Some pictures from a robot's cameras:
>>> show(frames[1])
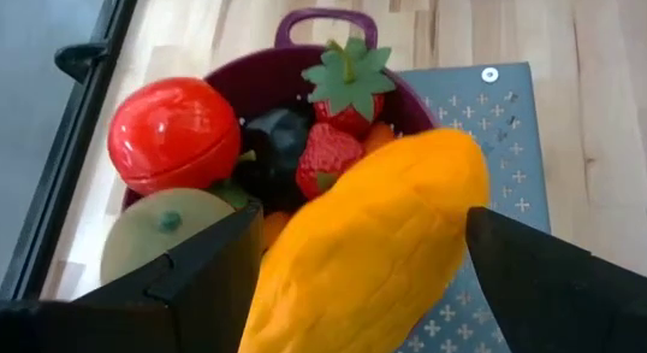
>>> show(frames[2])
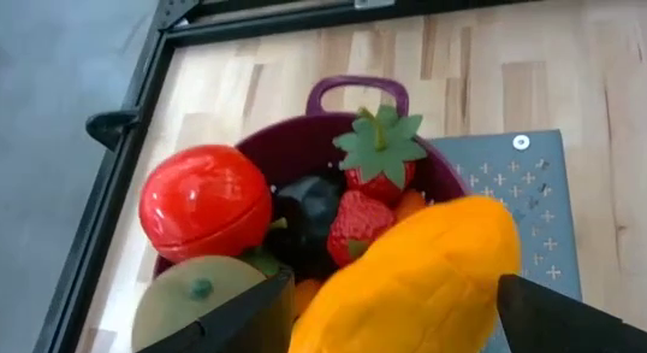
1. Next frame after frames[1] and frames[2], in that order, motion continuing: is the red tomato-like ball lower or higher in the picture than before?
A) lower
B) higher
A) lower
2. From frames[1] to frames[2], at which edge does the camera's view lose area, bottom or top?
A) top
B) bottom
B) bottom
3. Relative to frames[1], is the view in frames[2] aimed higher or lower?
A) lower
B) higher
B) higher
